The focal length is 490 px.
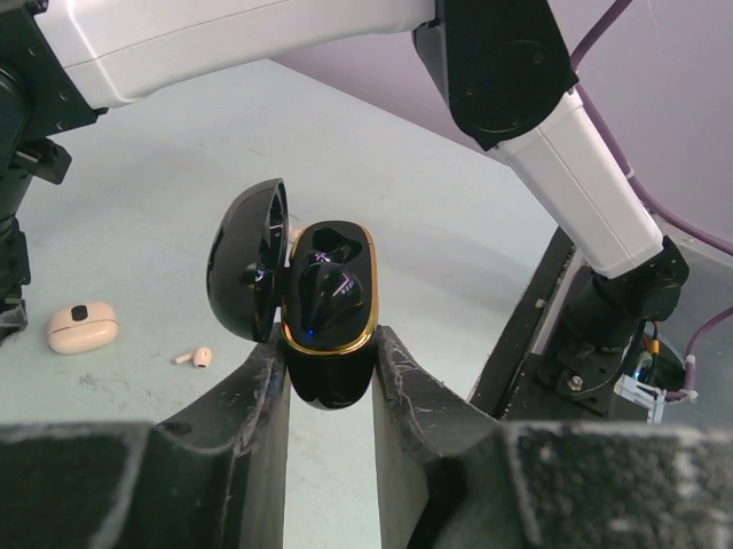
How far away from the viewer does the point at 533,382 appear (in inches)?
18.43

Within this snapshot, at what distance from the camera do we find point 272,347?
0.121 meters

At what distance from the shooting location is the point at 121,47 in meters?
0.226

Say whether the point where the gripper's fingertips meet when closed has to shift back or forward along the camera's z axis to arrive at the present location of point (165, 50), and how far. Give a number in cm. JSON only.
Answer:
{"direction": "forward", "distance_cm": 8.3}

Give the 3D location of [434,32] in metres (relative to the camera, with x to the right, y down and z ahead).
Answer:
(0.036, -0.129, 0.264)

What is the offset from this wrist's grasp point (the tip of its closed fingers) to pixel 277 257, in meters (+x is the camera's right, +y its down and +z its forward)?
(-0.013, -0.022, -0.028)

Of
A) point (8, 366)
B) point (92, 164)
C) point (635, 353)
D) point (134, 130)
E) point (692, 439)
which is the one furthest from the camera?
point (134, 130)

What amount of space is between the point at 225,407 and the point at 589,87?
0.734 metres

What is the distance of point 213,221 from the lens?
0.545 metres

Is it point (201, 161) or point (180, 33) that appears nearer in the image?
point (180, 33)

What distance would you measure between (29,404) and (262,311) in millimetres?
358

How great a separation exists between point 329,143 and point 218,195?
19.5 centimetres

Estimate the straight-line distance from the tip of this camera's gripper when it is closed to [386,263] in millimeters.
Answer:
403

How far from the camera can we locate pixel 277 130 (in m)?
0.695

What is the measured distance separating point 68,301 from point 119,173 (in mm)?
199

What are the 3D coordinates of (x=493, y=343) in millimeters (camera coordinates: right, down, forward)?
(127, 70, 501)

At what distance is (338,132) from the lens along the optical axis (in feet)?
2.366

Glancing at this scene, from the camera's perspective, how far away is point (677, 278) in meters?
0.409

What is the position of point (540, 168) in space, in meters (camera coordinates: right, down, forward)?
(0.109, -0.067, 0.314)

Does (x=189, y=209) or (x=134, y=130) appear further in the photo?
(x=134, y=130)

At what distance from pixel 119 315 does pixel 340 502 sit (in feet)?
0.838

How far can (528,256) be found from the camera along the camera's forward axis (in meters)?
0.606

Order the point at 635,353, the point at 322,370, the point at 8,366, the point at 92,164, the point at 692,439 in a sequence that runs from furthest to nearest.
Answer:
the point at 92,164
the point at 635,353
the point at 8,366
the point at 322,370
the point at 692,439

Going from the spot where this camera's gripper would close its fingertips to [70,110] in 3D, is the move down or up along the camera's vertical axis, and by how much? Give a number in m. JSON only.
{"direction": "up", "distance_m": 0.102}

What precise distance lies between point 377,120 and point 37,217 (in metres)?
0.485

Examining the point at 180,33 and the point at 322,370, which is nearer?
the point at 322,370

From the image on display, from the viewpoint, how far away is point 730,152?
646 millimetres
